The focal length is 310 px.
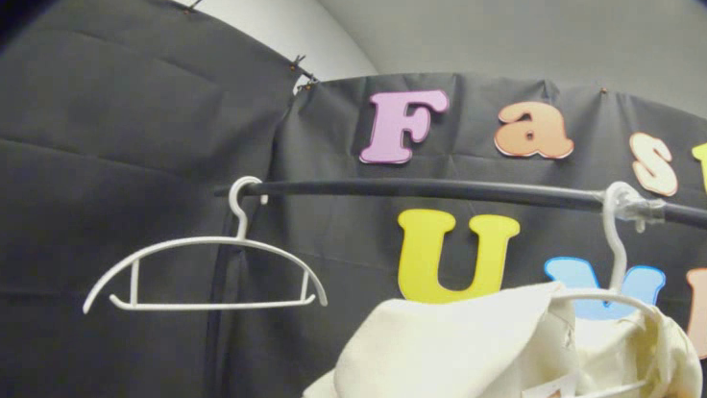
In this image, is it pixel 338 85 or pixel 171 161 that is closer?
pixel 171 161

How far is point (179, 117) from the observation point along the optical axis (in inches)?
34.26

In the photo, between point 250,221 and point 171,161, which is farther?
point 250,221

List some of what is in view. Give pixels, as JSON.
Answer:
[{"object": "cream shirt", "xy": [433, 378]}]

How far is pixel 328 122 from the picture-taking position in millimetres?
1151

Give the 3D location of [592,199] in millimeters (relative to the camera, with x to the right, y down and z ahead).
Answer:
(190, -11, 194)

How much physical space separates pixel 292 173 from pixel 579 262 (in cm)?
94.2

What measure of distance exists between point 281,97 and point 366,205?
684 millimetres

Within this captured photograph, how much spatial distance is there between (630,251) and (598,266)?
10.5 cm

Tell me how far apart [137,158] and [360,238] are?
74.7 centimetres

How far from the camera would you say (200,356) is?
2.578 feet

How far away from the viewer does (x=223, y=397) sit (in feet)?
2.70

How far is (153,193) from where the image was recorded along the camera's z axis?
787 millimetres

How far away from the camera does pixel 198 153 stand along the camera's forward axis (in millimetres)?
921

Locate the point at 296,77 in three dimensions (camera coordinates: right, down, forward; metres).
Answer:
(-0.263, -0.644, 1.298)

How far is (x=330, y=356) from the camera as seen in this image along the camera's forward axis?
791mm

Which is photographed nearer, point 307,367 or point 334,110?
point 307,367

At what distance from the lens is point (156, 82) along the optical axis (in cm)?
79.9
